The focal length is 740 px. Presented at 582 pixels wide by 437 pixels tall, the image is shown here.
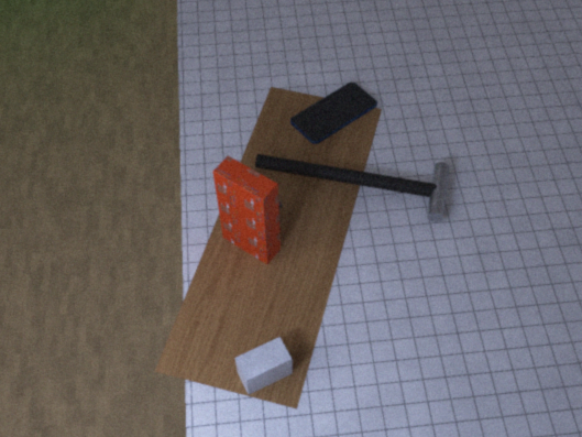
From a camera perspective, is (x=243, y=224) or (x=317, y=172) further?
(x=317, y=172)

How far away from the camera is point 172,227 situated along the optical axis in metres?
1.964

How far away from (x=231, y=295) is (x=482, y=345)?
39.2 cm

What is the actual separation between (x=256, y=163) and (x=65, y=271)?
0.829 m

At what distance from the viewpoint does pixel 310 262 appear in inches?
46.91

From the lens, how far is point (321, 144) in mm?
1332

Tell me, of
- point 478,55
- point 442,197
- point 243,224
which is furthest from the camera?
point 478,55

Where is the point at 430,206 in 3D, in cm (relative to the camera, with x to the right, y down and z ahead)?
(23.3, -2.0, 122.6)

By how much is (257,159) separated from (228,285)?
0.242 metres

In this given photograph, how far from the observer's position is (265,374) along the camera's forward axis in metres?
1.040

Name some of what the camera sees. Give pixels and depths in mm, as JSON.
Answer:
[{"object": "block", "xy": [264, 366], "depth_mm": 1035}, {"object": "hammer", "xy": [369, 179], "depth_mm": 1257}, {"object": "box", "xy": [248, 209], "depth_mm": 1091}, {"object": "phone", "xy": [333, 112], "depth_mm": 1364}]

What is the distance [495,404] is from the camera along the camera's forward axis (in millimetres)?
1055

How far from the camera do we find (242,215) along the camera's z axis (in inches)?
43.92

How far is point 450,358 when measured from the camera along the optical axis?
3.597 feet

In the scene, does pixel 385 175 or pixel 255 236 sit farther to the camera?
pixel 385 175

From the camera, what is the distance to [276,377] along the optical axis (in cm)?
106.6

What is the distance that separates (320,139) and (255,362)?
1.521 feet

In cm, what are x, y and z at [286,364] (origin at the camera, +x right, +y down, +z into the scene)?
(-0.6, 20.8, 104.8)
